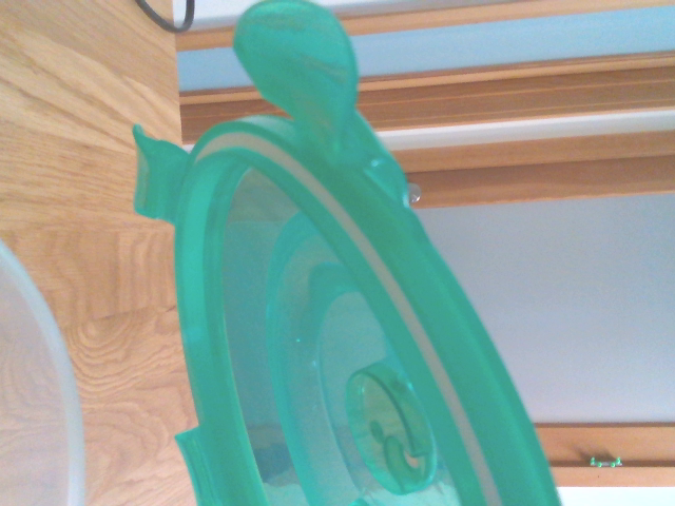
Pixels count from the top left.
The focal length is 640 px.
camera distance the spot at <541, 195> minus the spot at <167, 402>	1.54 m.
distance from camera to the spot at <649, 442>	1.90 m.
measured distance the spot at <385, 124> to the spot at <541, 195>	0.54 m.
